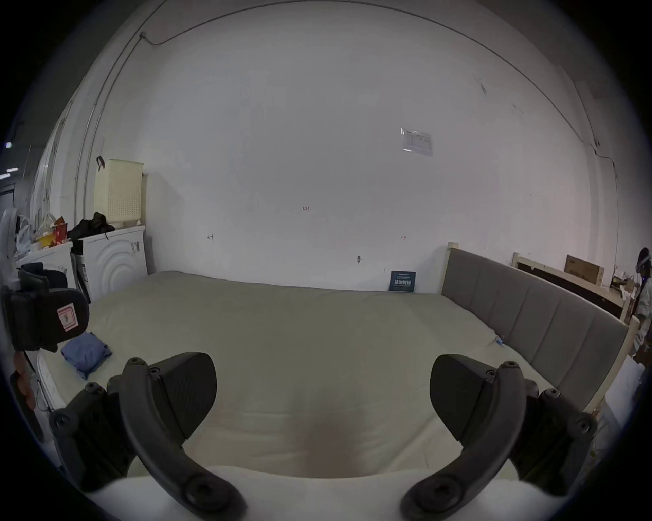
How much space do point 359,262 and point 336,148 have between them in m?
0.71

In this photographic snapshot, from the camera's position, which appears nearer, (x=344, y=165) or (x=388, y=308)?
(x=388, y=308)

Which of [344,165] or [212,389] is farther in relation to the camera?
[344,165]

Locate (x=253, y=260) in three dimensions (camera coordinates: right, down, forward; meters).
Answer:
(-0.457, -0.002, 1.162)

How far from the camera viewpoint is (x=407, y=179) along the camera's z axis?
104.8 centimetres

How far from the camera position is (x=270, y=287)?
107.1cm

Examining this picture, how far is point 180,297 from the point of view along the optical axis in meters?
0.79

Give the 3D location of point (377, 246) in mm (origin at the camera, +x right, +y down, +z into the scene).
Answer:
(310, -89, 1142)

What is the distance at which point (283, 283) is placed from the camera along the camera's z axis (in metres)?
1.19

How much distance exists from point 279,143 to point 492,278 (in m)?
1.35

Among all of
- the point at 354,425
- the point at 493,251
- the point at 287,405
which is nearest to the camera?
the point at 354,425

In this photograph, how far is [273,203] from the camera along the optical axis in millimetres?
1085

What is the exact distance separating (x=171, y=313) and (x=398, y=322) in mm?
977

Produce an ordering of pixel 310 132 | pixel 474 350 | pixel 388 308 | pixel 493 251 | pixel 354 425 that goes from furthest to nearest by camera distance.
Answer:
pixel 493 251
pixel 310 132
pixel 388 308
pixel 474 350
pixel 354 425

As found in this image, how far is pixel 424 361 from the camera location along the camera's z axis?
1.680ft

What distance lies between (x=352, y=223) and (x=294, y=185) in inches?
16.12

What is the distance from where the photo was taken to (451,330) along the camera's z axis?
655mm

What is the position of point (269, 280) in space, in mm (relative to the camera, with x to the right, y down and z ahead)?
(-357, 125, 1189)

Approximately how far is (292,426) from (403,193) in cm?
120.7

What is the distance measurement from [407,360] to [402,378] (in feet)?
0.28

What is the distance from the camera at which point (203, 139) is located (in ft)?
3.20

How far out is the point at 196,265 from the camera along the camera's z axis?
1.17m

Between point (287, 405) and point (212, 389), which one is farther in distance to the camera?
point (287, 405)
